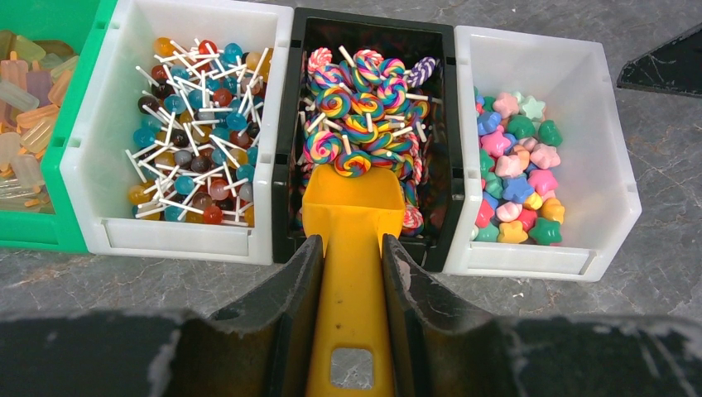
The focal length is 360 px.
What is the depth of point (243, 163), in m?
0.262
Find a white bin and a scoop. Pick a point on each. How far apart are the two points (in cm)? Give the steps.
White bin: pixel (254, 25), depth ≈ 25.8 cm
Scoop: pixel (349, 318), depth ≈ 10.4 cm
Difference in the image plane ≈ 17.6 cm
Depth difference = 25.8 - 10.4 = 15.4 cm
Straight-line distance = √(difference in the image plane² + depth difference²) = √(17.6² + 15.4²) = 23.4 cm
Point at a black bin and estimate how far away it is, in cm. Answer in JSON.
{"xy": [408, 40], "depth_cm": 27.0}
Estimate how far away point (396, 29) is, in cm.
26.4
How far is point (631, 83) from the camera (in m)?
0.216
